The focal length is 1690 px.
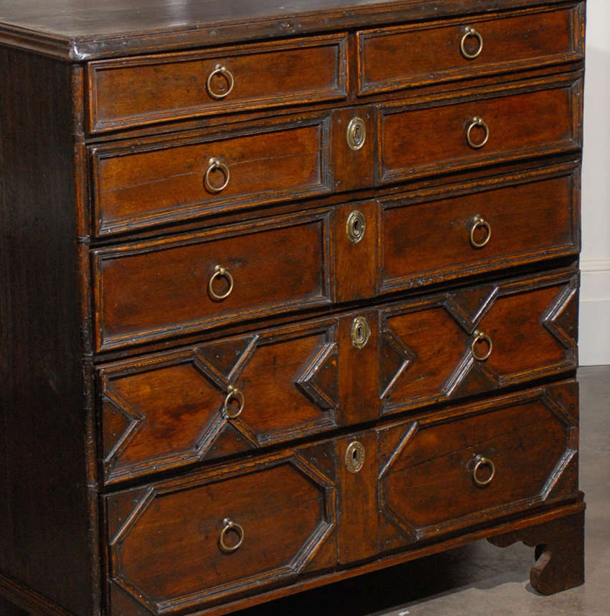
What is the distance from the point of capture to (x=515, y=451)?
9.69 feet

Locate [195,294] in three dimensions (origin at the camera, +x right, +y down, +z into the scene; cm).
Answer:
(-16, -2, 251)

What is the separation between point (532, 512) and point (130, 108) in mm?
1104

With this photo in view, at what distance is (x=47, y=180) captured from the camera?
7.97 feet

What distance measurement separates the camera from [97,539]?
2505 millimetres

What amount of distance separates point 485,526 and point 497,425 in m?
0.18

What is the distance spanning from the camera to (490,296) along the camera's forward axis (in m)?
2.85

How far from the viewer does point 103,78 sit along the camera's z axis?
7.70ft

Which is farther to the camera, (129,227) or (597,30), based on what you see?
(597,30)

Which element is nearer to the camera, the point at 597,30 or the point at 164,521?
the point at 164,521

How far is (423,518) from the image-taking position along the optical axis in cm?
286

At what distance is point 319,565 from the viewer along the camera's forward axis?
275cm

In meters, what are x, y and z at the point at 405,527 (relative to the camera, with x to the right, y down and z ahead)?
(0.17, 0.37, 2.83)

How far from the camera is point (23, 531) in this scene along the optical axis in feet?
8.79

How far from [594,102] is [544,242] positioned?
1.41m

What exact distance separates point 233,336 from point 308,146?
1.02 ft

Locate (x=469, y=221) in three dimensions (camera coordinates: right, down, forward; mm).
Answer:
(271, -142, 2791)

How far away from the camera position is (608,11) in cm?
416

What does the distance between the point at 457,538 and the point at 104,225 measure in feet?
3.01

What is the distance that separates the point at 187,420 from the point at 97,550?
235 mm

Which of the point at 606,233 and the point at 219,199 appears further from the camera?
the point at 606,233
